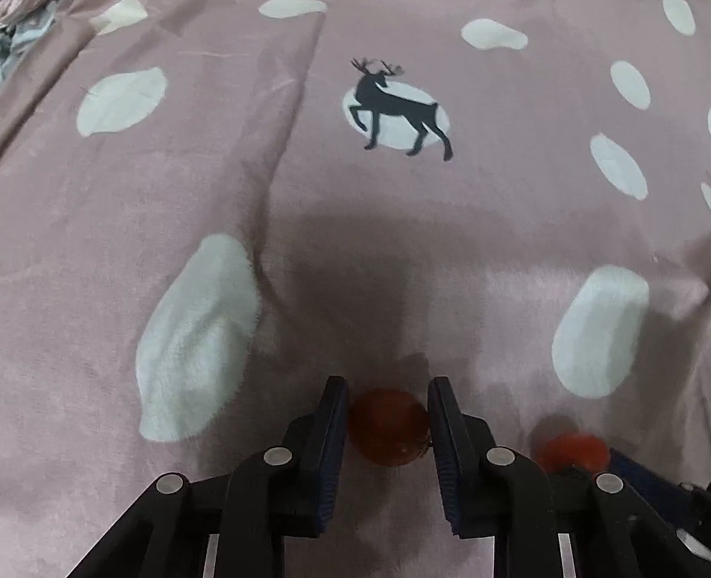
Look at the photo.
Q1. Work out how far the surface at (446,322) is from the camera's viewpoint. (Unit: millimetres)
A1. ~137 mm

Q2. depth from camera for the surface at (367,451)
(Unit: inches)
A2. ~4.6 in

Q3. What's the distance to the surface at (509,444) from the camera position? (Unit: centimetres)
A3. ~13.5 cm

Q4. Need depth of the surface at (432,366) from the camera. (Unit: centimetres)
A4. ~13.9 cm

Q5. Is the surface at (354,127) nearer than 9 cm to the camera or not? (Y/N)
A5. N

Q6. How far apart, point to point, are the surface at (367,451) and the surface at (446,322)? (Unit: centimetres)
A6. ~5.7 cm

